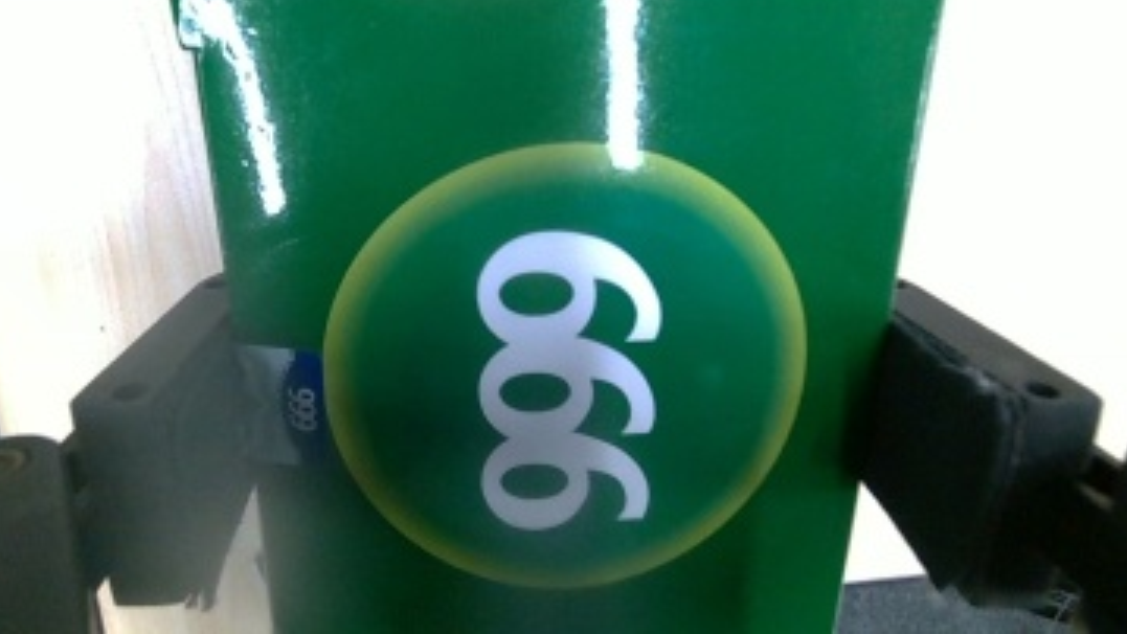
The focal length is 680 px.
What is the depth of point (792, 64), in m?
0.068
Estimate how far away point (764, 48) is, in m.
0.067
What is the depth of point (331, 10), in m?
0.067
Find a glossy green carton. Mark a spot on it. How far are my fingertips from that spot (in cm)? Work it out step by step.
Where the fingertips would meet: at (538, 309), depth: about 11.2 cm
Glossy green carton: at (563, 180), depth: about 7.1 cm
Forward = object depth - fingertip depth = 7.1 - 11.2 = -4.1 cm
Right of the fingertips: about -0.1 cm
Down from the fingertips: about -1.6 cm
Straight-line distance = sqrt(forward^2 + right^2 + down^2) = sqrt((-4.1)^2 + (-0.1)^2 + (-1.6)^2) = 4.4 cm
